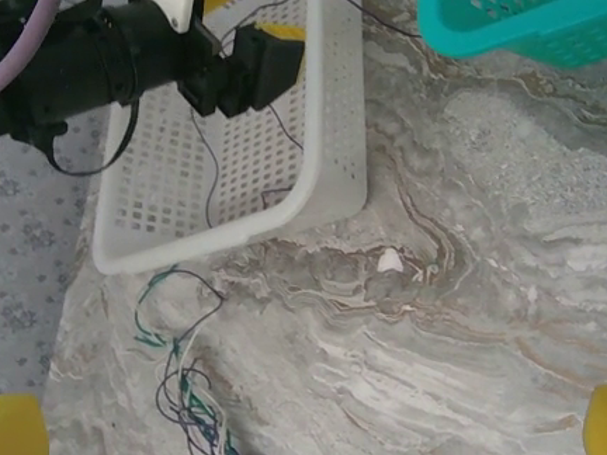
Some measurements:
**Question:** Find out if pixel (502,107) is farther than 0.5 metres from the camera
True or false?
**Answer:** False

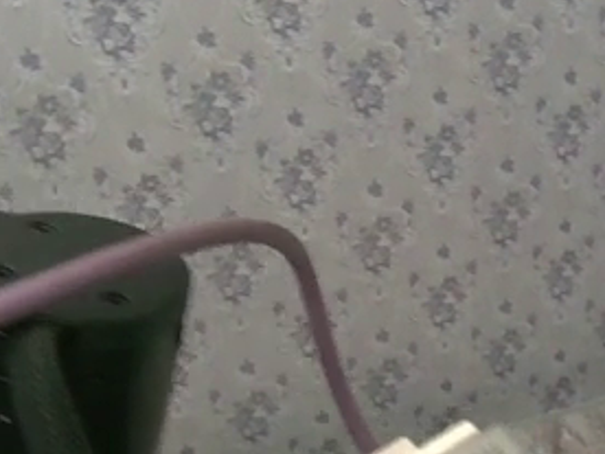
**Question:** Find out if pixel (283,345) is farther than 1 metre from the camera
True or false?
**Answer:** False

